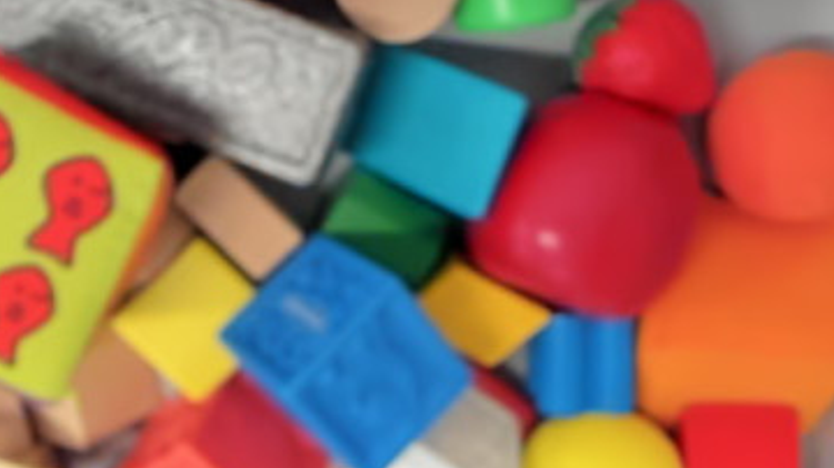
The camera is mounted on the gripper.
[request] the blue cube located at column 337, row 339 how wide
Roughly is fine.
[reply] ~5 cm
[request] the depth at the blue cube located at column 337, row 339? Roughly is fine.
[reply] ~37 cm
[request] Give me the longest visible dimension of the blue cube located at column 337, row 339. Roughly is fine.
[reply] ~8 cm
